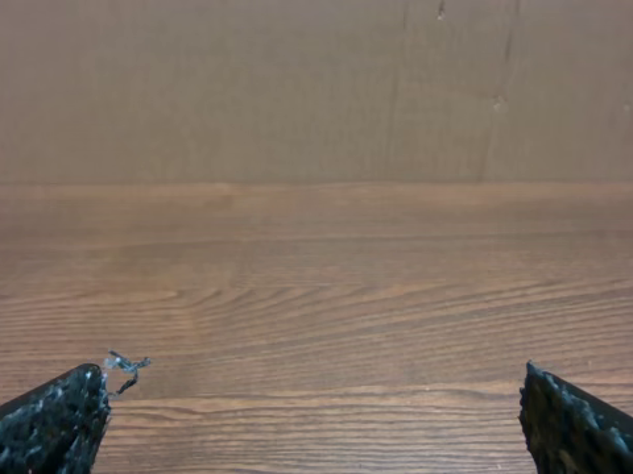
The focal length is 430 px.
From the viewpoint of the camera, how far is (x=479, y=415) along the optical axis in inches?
11.24

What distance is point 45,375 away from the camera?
30.8cm

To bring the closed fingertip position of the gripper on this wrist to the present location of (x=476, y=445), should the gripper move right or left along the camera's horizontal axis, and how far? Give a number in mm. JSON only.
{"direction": "right", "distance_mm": 101}

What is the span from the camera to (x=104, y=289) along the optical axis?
0.398m

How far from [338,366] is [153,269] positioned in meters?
0.217

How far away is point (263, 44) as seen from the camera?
538 mm

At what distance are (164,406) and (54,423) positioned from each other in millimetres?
233

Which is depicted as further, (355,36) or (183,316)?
(355,36)

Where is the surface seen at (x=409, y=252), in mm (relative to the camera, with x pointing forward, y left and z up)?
(464, -101, -16)

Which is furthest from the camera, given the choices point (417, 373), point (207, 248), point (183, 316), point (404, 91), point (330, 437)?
point (404, 91)

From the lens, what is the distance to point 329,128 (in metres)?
0.595

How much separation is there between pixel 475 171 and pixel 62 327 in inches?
22.01

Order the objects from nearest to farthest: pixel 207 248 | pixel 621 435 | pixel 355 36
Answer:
pixel 621 435 < pixel 207 248 < pixel 355 36

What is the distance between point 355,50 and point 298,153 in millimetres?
155

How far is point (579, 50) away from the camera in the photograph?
0.566 metres

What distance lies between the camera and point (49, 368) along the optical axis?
314 mm

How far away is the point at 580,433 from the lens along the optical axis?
0.074 m

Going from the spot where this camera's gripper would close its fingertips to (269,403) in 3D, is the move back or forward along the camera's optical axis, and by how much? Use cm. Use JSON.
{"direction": "forward", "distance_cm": 19.7}

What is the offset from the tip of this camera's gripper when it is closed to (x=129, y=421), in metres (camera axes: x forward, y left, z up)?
(0.182, 0.121, -0.086)

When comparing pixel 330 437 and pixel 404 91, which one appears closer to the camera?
pixel 330 437

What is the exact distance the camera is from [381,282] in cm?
41.4

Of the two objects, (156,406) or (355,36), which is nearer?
(156,406)

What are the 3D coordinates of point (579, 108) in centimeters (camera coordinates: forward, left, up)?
(60.4, -37.6, 18.4)

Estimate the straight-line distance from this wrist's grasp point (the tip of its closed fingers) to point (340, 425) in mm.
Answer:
204

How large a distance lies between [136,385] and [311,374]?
4.90 inches

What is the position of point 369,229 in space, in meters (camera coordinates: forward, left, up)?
(0.506, -0.063, 0.009)

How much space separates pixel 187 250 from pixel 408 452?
299 mm
